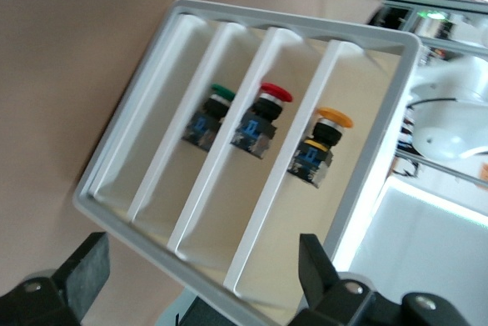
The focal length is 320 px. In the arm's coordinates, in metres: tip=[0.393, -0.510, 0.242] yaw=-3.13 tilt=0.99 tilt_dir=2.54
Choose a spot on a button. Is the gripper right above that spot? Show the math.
Button: pixel (323, 142)
Where the gripper would land: (1, 107)
Offset right in the picture ≈ 0.190 m
Offset up in the picture ≈ -0.046 m
Picture right, in the arm's axes = (cos(yaw), sin(yaw)) = (cos(-3.13), sin(-3.13)) = (-1.000, -0.012)
Picture up, in the arm's axes = (-sin(yaw), cos(yaw)) = (0.012, -1.000)
Move = offset right × picture right + offset up × picture up = 0.190 × (-1.000, -0.012) + (-0.046) × (0.012, -1.000) = (-0.191, 0.044) m
Target = tip + move = (0.393, -0.510) + (-0.191, 0.044) = (0.202, -0.466) m
Length of the move = √((-0.191)² + 0.044²) = 0.196 m
Lined up (within 0.02 m)? 0.196 ≥ 0.02, so no
